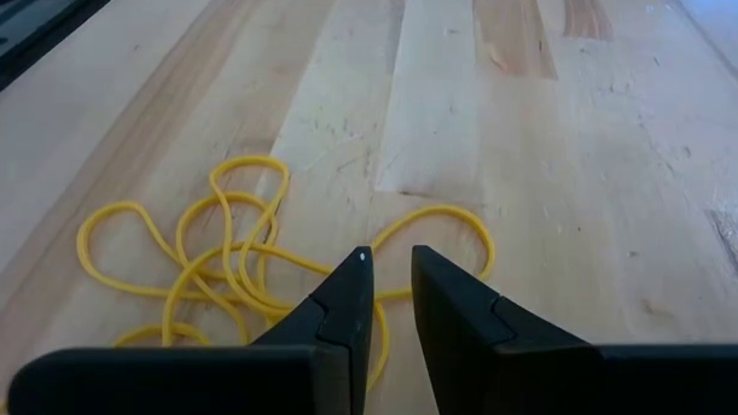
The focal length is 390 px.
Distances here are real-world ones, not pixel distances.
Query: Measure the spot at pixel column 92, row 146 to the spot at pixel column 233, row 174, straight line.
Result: They're about 65 millimetres apart.
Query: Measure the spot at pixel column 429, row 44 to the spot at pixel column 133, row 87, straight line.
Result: They're about 159 millimetres apart.
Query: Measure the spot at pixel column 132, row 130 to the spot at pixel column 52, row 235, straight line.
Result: They're about 57 millimetres apart.
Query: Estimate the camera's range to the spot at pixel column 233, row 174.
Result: 161 millimetres from the camera.
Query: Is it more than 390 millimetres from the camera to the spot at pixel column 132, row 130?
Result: No.
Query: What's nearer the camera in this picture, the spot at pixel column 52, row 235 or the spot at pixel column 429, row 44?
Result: The spot at pixel column 52, row 235 is the nearer one.
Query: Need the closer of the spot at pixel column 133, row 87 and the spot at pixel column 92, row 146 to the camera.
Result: Looks like the spot at pixel column 92, row 146.
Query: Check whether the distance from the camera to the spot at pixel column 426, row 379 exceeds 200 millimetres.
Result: No.
